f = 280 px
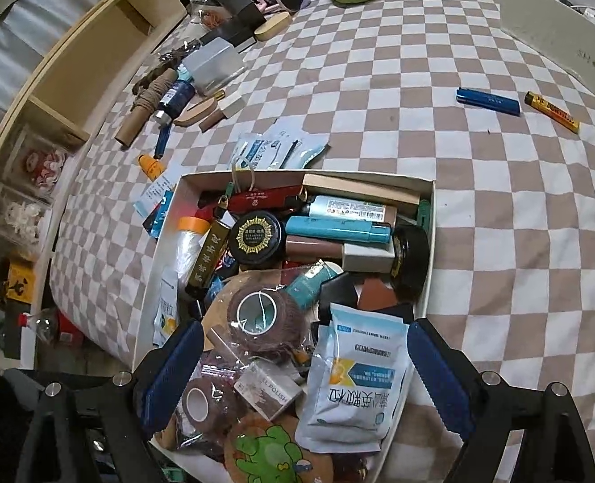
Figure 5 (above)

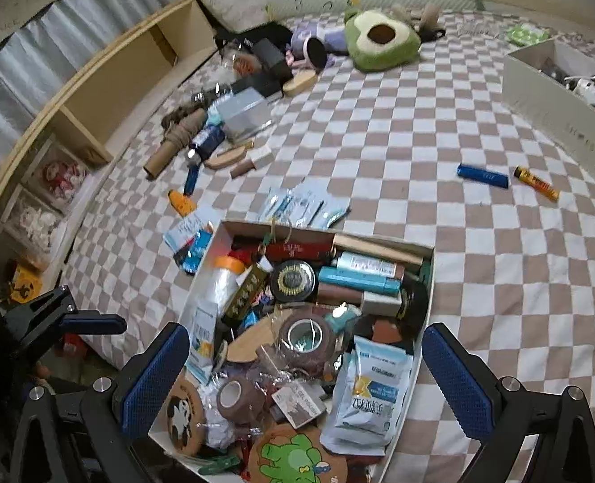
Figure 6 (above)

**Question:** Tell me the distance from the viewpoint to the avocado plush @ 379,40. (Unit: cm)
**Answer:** 46.8 centimetres, roughly.

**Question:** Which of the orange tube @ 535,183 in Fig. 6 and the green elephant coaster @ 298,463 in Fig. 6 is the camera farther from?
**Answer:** The orange tube, by depth.

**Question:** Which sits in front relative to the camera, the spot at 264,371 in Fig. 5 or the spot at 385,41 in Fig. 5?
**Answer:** Closer: the spot at 264,371 in Fig. 5

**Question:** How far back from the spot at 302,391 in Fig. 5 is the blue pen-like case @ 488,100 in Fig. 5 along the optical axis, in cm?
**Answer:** Around 4.1 centimetres, I think.

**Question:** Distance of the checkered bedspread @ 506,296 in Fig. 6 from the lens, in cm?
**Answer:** Looks like 23.5 centimetres.

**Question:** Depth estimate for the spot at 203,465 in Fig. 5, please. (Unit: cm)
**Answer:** Around 20.6 centimetres.

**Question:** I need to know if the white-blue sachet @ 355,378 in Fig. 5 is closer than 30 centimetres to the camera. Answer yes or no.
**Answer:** yes

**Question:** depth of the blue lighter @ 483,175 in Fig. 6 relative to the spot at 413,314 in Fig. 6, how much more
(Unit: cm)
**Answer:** Around 7.9 centimetres deeper.

